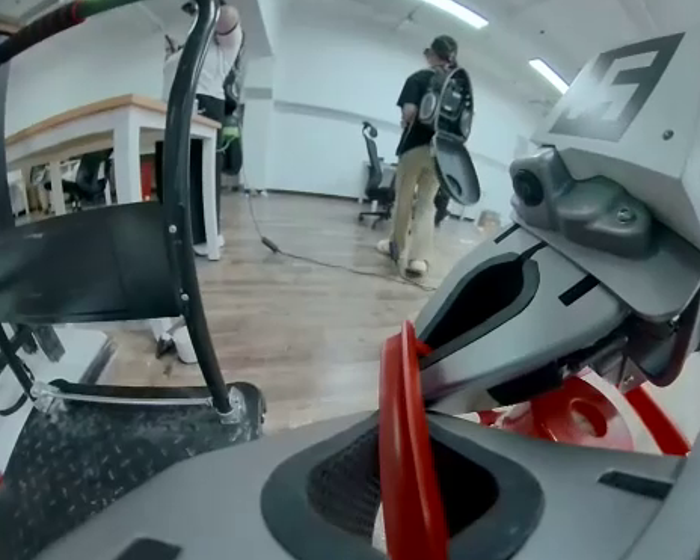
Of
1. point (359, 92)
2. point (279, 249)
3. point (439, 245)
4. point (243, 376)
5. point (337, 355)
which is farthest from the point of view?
point (359, 92)

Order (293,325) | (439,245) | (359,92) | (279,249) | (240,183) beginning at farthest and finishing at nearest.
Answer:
(240,183) > (359,92) > (439,245) > (279,249) > (293,325)

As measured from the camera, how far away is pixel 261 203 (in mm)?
3001

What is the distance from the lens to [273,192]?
12.446 feet

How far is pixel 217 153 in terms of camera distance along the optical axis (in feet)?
3.87

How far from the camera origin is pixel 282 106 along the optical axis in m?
3.13

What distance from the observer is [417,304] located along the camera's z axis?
1149 mm

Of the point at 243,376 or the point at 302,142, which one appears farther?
the point at 302,142

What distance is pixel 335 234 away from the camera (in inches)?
80.26

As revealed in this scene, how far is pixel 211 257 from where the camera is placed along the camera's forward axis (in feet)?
4.24

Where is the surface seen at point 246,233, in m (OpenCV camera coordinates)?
(-0.842, -0.382, 1.821)

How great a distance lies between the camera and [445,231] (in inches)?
118.02

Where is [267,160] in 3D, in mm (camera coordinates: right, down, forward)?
(-1350, -1903, 3462)

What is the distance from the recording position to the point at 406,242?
1.55 m

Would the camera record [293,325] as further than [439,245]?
No

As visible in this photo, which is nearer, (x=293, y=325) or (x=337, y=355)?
(x=337, y=355)

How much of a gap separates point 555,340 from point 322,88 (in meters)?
4.25

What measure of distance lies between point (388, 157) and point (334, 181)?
3.369 feet

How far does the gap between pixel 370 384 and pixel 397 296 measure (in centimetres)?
60.7

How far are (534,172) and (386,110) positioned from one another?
4237mm

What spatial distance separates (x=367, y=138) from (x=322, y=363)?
2412 millimetres

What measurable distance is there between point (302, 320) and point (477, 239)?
3005 mm

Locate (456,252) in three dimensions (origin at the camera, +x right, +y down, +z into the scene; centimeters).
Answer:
(106.0, -28.6, 213.8)
